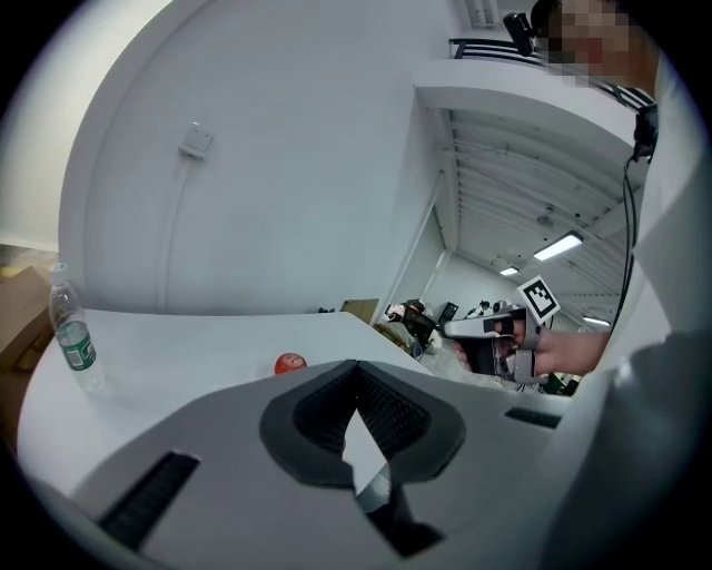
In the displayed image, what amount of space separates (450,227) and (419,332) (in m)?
2.419

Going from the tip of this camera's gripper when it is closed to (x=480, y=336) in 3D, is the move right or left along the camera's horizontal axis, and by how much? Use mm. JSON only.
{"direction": "right", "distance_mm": 167}

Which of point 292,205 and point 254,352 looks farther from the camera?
point 292,205

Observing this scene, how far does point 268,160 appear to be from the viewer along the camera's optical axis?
45.2 centimetres

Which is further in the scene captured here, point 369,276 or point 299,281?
point 369,276

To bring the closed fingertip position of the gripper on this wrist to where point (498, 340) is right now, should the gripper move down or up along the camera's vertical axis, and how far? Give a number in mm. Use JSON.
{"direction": "down", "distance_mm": 32}

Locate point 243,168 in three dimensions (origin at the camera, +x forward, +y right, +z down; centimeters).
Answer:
(40.4, -35.3, -35.8)

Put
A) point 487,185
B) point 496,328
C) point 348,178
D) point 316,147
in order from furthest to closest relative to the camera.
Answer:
point 487,185 → point 348,178 → point 316,147 → point 496,328

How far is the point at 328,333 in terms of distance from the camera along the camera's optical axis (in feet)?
2.151

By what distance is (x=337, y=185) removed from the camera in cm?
72.7

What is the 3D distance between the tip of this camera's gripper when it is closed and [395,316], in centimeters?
248.2

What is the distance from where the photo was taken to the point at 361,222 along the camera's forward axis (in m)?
0.985

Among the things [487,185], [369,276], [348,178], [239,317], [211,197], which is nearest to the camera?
[211,197]

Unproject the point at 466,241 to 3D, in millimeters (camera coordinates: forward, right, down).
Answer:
(3980, 2962, -1142)

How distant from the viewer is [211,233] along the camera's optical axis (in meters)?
0.420

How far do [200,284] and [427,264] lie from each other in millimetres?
4053

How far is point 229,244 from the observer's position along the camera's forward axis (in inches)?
18.96

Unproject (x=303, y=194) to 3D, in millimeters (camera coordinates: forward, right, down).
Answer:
(616, -215, -361)

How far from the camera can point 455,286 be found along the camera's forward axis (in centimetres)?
466.2

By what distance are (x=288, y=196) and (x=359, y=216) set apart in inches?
18.66

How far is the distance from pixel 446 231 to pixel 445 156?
237.1 centimetres

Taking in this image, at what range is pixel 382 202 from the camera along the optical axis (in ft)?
3.493

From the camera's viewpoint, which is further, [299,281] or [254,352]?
[299,281]

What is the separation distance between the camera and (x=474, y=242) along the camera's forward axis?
12.293 feet

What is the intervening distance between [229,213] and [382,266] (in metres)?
1.229

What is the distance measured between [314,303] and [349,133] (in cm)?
90.5

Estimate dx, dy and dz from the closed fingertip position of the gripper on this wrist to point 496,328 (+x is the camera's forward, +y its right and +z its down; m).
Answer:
(0.084, 0.191, 0.011)
